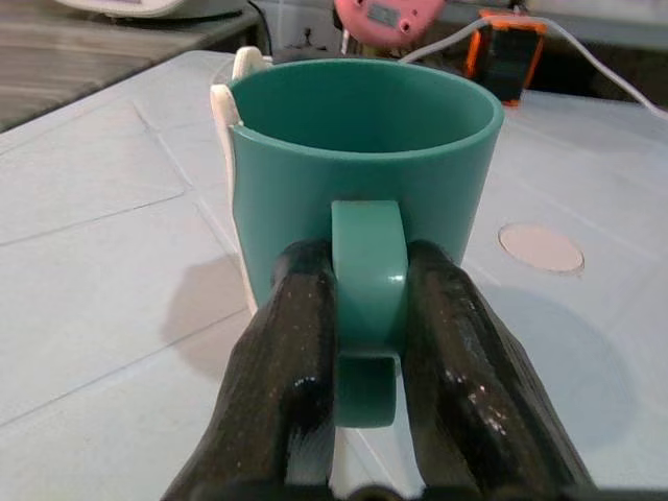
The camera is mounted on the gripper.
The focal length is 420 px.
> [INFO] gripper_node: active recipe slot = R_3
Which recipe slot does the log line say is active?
The active recipe slot is R_3.
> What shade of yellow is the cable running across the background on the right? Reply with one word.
White
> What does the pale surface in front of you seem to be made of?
It looks like smooth, pale panels or tiles with thin seams between them.
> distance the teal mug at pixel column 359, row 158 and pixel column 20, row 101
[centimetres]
40.4 centimetres
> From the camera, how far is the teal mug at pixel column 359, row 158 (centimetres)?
8.6 centimetres
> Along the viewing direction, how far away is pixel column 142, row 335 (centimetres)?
16.9 centimetres
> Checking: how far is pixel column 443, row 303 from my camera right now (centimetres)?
6.8 centimetres
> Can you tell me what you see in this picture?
Two dark gripper fingers are around the handle of a teal mug on a pale, seamed surface, with a pink device, a white cable and a black and orange object in the background.
